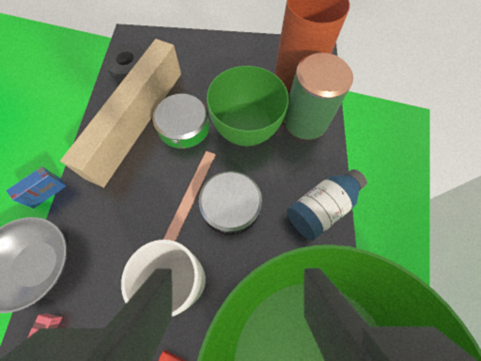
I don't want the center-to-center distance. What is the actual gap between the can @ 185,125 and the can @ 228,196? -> 0.072 m
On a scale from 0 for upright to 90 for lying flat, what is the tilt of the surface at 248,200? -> 90 degrees
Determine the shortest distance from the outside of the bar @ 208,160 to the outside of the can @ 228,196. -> 0.011 m
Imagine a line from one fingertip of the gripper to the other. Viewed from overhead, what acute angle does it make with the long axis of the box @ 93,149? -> 66 degrees
